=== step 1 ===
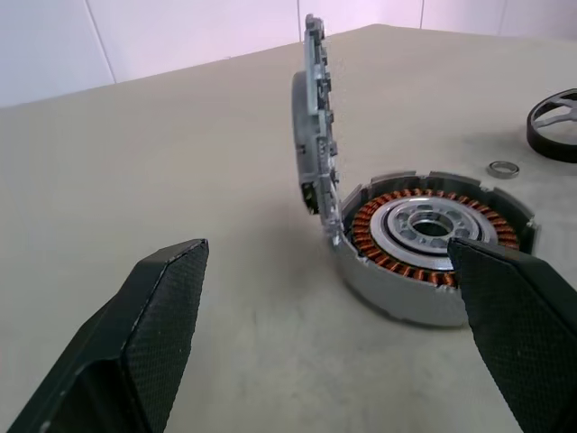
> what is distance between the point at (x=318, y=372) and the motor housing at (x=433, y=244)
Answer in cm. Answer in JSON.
{"estimate_cm": 7.1}
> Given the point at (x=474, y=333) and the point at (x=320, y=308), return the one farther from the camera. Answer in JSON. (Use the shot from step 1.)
{"estimate": "point at (x=320, y=308)"}
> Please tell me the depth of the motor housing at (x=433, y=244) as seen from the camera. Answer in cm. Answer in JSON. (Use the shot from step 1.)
{"estimate_cm": 14.8}
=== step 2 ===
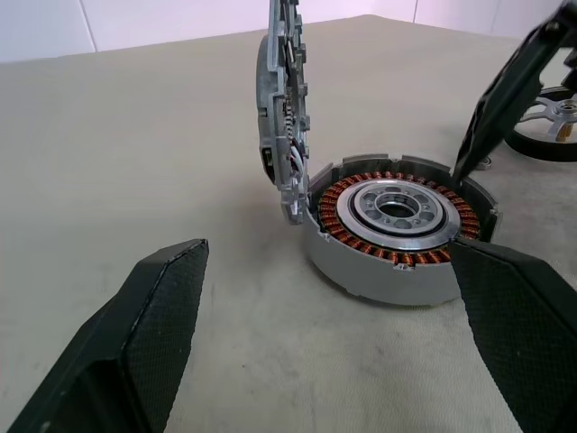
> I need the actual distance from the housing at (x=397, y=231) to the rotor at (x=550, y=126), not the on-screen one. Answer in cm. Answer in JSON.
{"estimate_cm": 20.7}
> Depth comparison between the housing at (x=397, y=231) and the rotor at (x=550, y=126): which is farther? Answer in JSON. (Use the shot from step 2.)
{"estimate": "rotor"}
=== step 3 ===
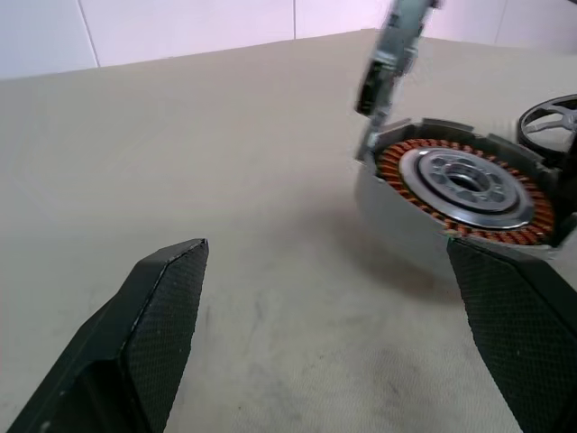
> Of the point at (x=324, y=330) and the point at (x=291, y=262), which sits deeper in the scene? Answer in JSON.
{"estimate": "point at (x=291, y=262)"}
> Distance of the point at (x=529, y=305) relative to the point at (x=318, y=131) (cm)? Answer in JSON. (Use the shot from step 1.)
{"estimate_cm": 7.0}
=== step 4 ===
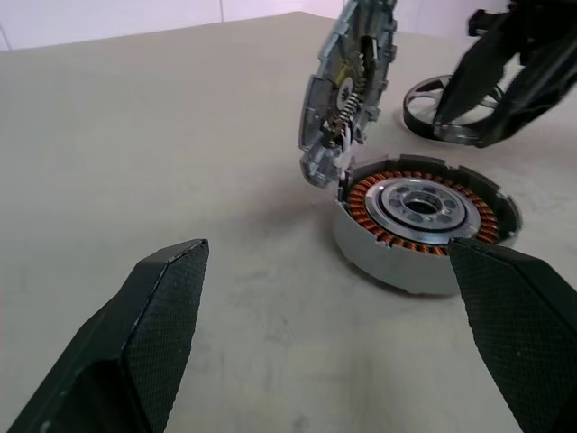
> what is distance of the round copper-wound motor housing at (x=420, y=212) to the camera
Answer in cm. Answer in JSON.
{"estimate_cm": 15.3}
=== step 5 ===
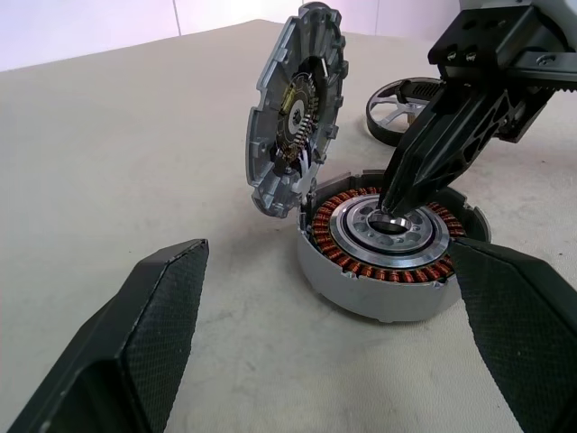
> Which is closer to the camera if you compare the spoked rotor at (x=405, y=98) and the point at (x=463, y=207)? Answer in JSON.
{"estimate": "point at (x=463, y=207)"}
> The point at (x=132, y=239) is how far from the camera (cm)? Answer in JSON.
{"estimate_cm": 17.4}
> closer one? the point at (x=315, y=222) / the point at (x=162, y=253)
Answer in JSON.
{"estimate": "point at (x=162, y=253)"}
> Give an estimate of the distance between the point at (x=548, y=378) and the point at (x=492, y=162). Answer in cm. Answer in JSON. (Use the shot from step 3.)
{"estimate_cm": 12.5}
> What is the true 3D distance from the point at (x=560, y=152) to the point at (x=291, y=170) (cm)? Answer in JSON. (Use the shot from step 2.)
{"estimate_cm": 21.4}
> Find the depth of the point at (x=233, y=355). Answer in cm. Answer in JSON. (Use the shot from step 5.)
{"estimate_cm": 12.3}
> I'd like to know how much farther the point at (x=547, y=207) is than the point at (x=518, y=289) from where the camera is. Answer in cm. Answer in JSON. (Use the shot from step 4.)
{"estimate_cm": 11.7}
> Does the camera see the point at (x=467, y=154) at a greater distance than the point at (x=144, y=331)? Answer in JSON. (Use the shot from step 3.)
{"estimate": true}
